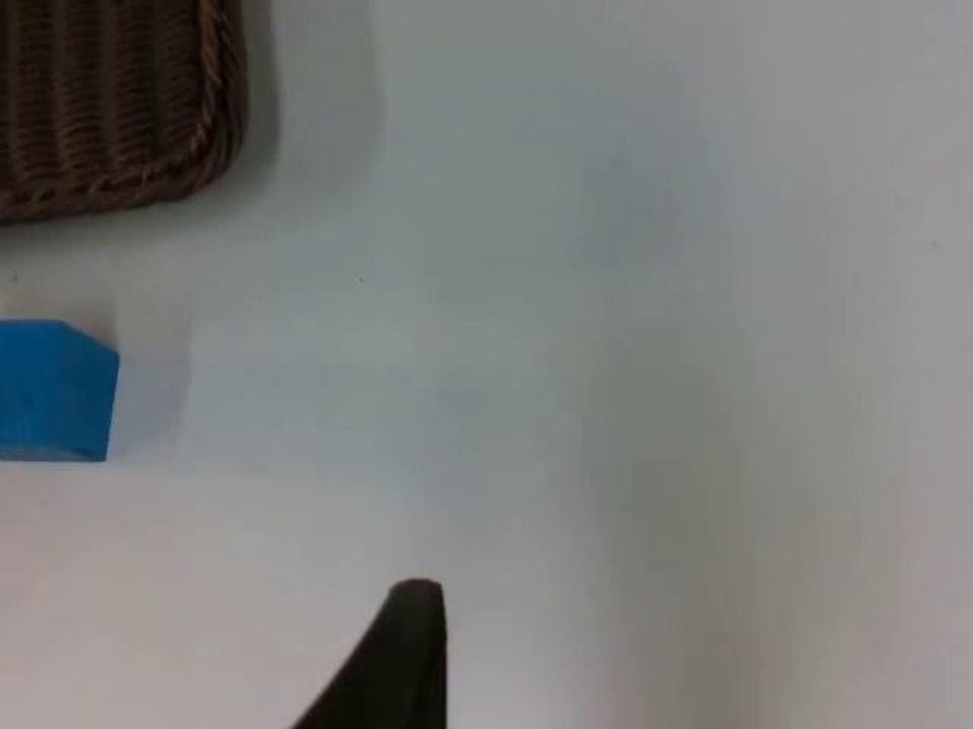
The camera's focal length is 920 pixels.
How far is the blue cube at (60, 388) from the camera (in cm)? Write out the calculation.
Physical span ≈ 5.8 cm
Endpoints: (60, 321), (60, 460)
Apparent span = 460 - 321 = 139 px
Depth = focal length × physical span / apparent span = 920 × 5.8 / 139 = 38.4 cm
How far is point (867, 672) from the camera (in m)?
0.346
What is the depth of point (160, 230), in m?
0.420
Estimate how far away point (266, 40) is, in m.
0.441
